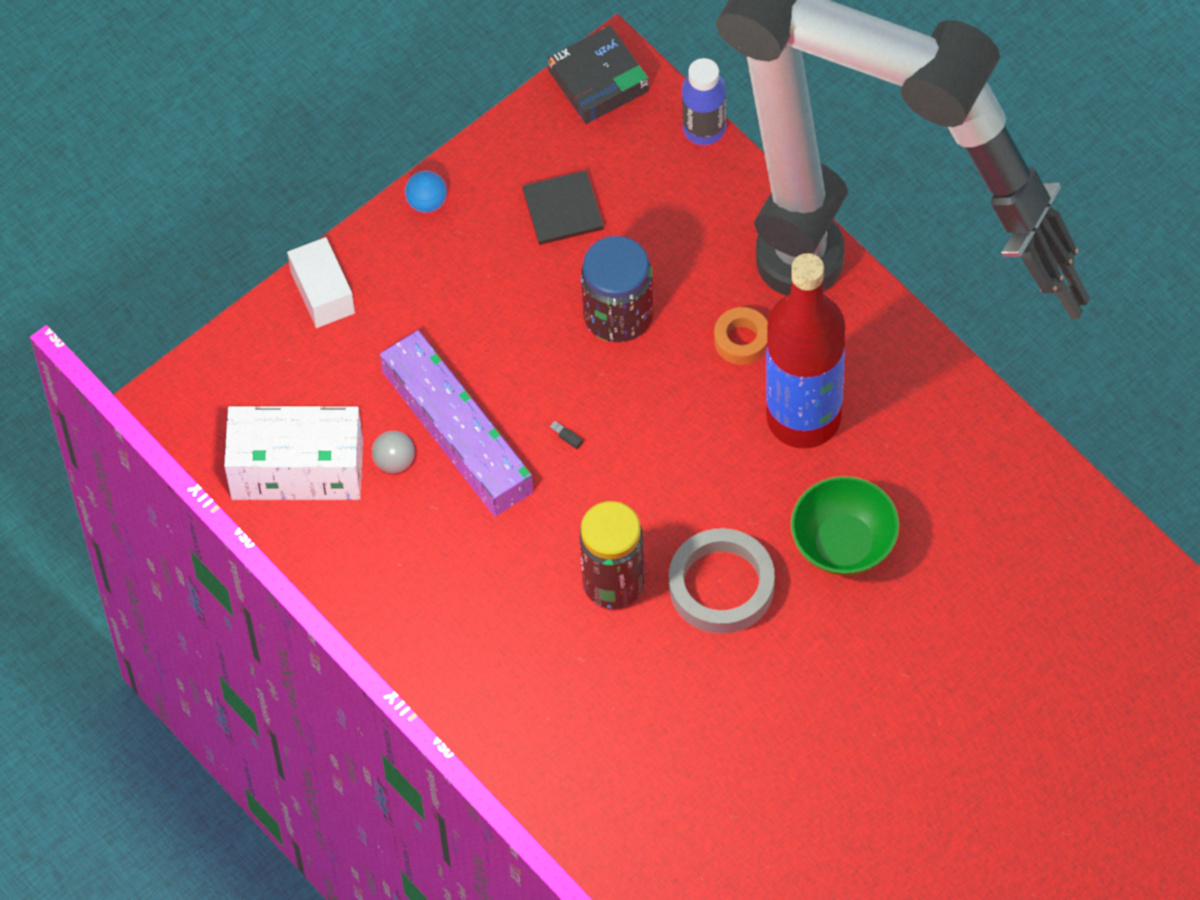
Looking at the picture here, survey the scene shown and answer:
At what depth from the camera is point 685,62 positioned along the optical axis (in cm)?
575.9

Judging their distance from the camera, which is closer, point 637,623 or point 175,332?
point 637,623

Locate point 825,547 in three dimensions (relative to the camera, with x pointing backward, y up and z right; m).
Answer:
(-4.776, -0.097, 0.223)

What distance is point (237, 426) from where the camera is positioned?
4.776 meters

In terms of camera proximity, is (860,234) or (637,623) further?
(860,234)

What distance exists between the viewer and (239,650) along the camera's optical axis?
4.835 metres

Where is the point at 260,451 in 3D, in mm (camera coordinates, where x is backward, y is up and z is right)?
(-4763, -1, -335)

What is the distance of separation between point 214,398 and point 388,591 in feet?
0.930

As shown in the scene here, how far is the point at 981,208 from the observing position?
5656 millimetres

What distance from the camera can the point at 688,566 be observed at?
15.644 ft

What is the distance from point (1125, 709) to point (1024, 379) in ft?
3.022

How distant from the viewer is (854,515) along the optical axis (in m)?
4.791

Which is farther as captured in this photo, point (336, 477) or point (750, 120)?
point (750, 120)

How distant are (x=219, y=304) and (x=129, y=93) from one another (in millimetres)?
313

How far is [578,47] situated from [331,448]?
1.802ft

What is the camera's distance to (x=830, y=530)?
4.785m

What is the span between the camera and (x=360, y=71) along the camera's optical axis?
5.765 metres
